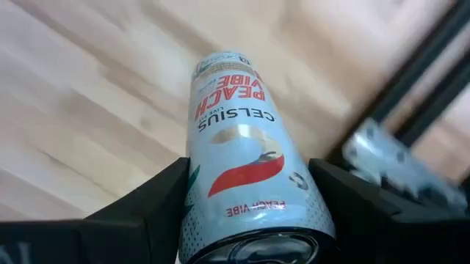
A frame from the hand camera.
end effector tip to the canned beverage at (257,220) distance: 45 mm
